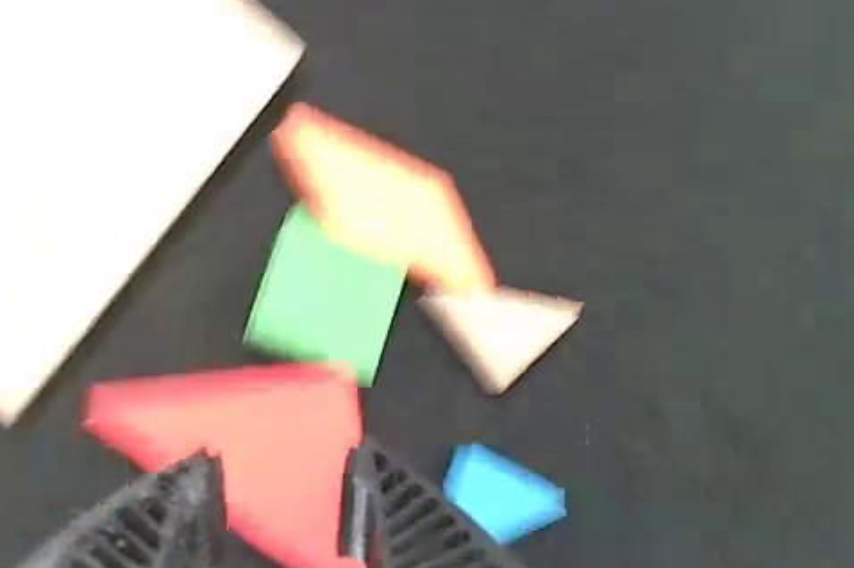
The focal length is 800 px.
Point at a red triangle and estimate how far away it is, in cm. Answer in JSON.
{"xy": [267, 440], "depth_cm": 19.2}
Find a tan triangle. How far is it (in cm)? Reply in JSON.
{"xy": [501, 333], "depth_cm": 22.1}
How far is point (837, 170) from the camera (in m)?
0.271
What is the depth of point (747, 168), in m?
0.259
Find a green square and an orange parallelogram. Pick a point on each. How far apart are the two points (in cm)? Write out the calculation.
Green square: at (327, 297), depth ≈ 20.3 cm
Orange parallelogram: at (381, 199), depth ≈ 21.2 cm
Offset in the image plane ≈ 3.0 cm
Depth offset = 21.2 − 20.3 = 0.9 cm
Distance = √(offset in the image plane² + depth offset²) = √(3.0² + 0.9²) = 3.1 cm
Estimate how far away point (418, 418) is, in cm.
21.6
